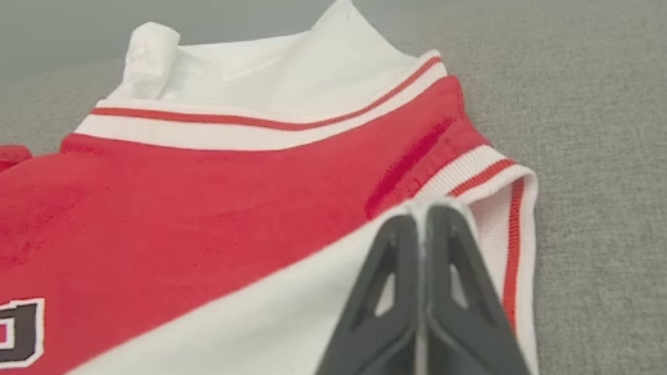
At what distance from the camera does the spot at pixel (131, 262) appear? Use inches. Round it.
Close to 8 in.
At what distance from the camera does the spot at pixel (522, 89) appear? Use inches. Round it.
Close to 9 in.
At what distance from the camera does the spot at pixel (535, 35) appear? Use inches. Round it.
Close to 10 in.
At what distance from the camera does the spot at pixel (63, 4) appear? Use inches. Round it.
Close to 30 in.
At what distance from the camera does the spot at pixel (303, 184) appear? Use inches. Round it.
Close to 8 in.
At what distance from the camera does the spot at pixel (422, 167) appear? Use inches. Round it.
Close to 7 in.
